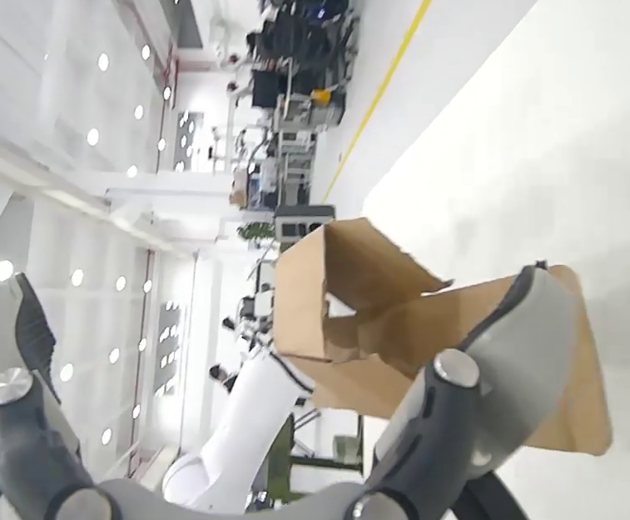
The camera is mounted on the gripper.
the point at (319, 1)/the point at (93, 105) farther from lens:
the point at (93, 105)
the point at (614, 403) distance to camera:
0.25 m
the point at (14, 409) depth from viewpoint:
0.07 m
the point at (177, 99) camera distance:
6.39 m
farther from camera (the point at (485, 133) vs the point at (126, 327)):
the point at (126, 327)
